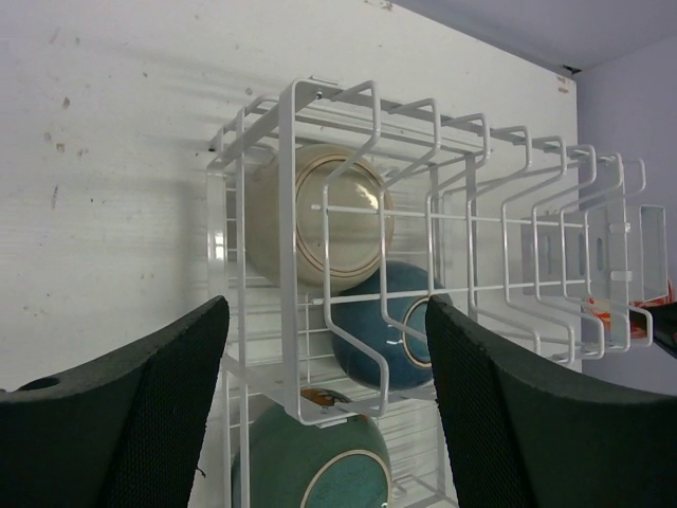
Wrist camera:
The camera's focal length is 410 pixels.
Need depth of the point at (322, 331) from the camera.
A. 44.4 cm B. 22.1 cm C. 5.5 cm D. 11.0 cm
A.
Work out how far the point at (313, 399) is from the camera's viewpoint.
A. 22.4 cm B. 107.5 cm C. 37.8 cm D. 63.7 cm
C.
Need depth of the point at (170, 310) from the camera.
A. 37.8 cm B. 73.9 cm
A.
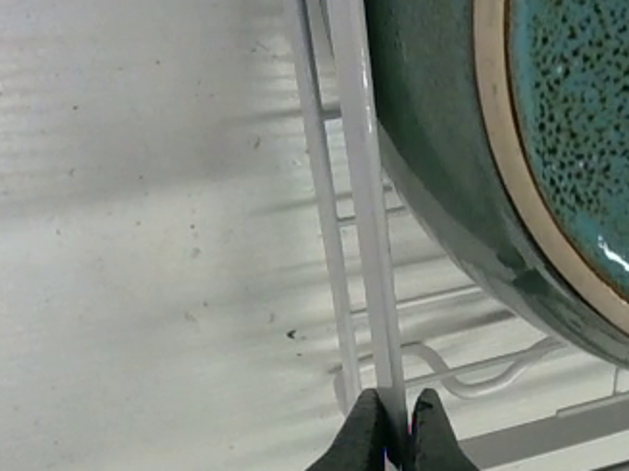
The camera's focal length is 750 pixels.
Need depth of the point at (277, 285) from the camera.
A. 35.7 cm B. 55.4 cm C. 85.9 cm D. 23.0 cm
D.
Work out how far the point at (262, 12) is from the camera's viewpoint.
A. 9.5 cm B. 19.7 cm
B.
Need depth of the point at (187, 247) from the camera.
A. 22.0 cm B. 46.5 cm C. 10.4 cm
A.
